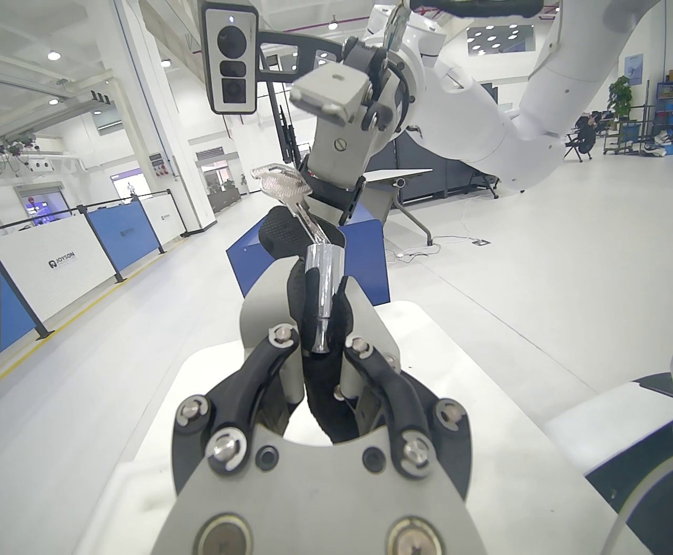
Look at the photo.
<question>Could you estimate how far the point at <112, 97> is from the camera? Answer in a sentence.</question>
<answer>Measured from the camera, the point at <112, 97> is 164.3 in away.</answer>
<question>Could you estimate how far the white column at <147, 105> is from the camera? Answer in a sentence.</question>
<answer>Measured from the camera, the white column at <147, 105> is 172.1 in away.</answer>
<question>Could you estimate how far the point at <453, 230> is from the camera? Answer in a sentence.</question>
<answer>Measured from the camera, the point at <453, 230> is 110.4 in away.</answer>
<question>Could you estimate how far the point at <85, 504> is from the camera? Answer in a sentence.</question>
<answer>Measured from the camera, the point at <85, 504> is 34.6 in away.</answer>
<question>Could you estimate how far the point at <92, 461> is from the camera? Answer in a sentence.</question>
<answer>Measured from the camera, the point at <92, 461> is 41.7 in away.</answer>
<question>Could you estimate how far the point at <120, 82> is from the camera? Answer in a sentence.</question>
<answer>Measured from the camera, the point at <120, 82> is 160.3 in away.</answer>
